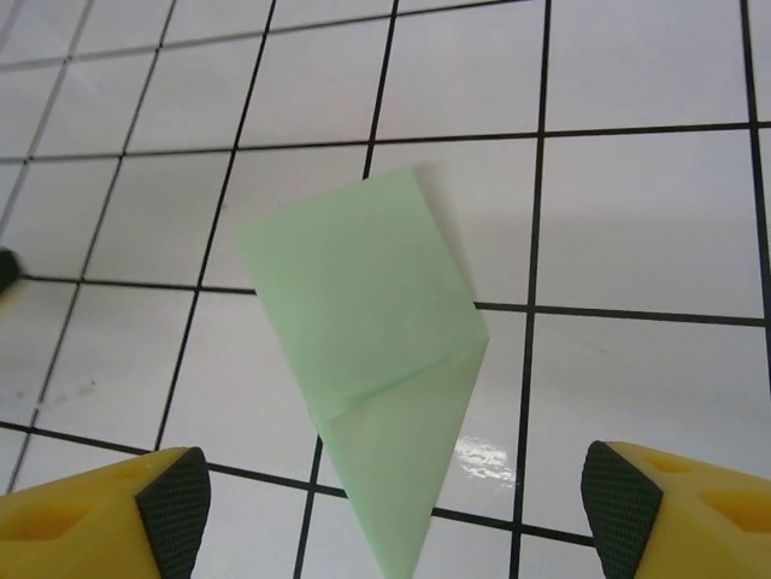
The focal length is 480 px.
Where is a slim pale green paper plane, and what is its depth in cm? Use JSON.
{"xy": [378, 325], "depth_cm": 25.5}
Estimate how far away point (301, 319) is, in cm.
26.9
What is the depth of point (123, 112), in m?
0.369
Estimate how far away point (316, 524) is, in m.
0.232
